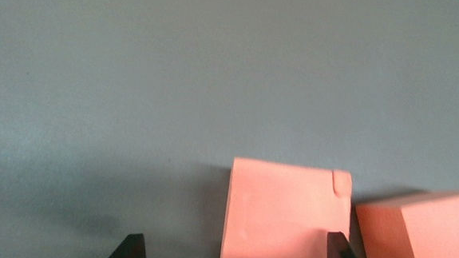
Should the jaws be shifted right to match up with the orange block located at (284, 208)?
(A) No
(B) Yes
B

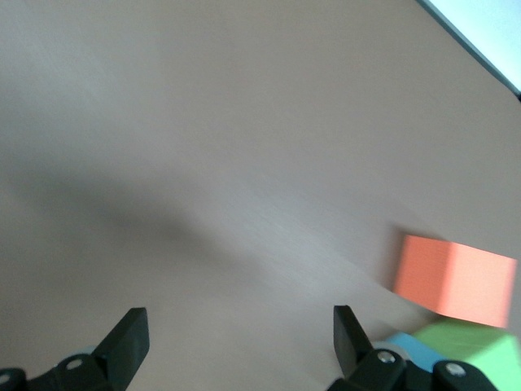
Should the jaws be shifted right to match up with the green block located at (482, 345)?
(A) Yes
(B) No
A

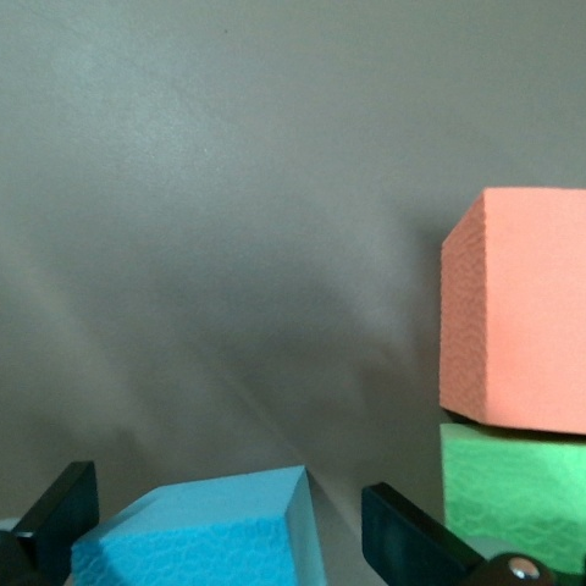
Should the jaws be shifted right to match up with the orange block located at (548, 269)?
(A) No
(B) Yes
B

